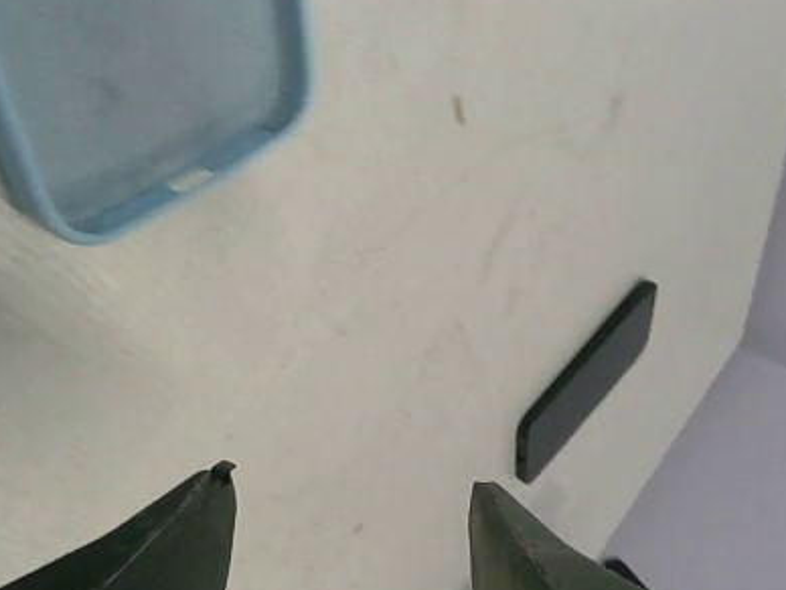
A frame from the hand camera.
> Before grasping the light blue case at [124, 39], does the gripper need to go left?
Yes.
> The light blue case at [124, 39]: still ahead of the fingertips after they advance 14 cm in the direction they face?
No.
